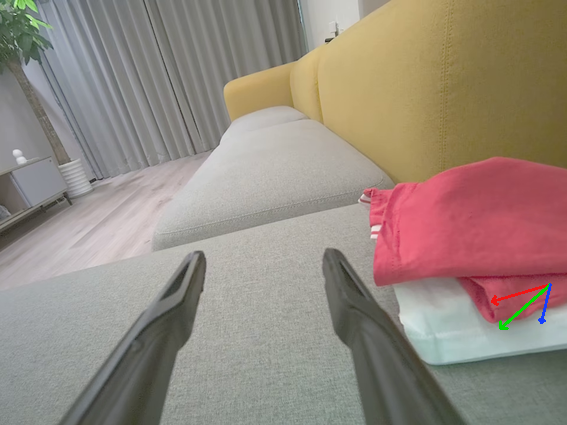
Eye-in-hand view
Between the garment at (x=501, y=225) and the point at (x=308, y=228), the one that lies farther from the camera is the point at (x=308, y=228).
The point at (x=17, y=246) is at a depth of 1877 millimetres.
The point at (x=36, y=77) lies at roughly 3054 millimetres from the camera.
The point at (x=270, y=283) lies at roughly 281 millimetres from the camera.
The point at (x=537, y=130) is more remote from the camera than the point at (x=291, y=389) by 344 millimetres.
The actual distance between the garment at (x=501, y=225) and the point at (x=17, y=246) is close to 2649 millimetres.
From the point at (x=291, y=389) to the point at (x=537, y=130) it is 603 millimetres.
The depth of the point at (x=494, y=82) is 494 millimetres.
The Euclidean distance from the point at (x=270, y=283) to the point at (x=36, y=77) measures 4194 millimetres.
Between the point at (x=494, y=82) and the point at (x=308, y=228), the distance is 393 millimetres.
